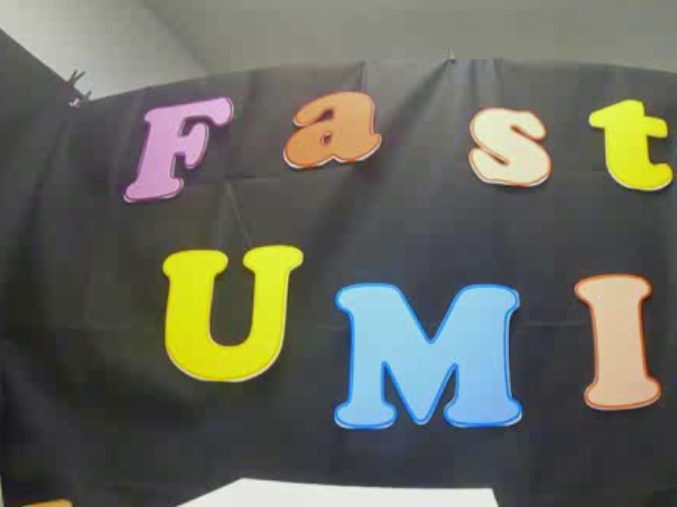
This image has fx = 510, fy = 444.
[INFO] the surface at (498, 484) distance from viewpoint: 763 mm
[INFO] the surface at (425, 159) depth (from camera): 1058 mm
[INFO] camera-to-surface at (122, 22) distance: 2037 mm
